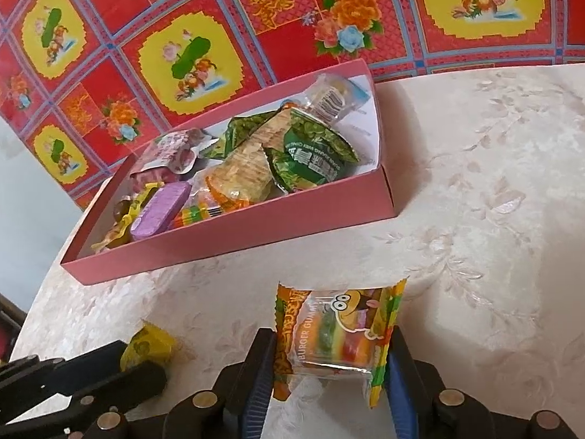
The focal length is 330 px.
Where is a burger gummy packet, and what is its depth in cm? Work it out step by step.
Pixel: (329, 333)
Edge pixels: (277, 334), (389, 343)
Apparent span = √((389 − 277)² + (343 − 334)²) = 112 px
Actual span ≈ 4.0 cm
Distance = focal length × actual span ÷ apparent span = 330 × 4.0 ÷ 112 = 11.8 cm
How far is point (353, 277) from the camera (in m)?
0.154
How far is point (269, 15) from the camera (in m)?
0.238
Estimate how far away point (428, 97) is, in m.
0.236
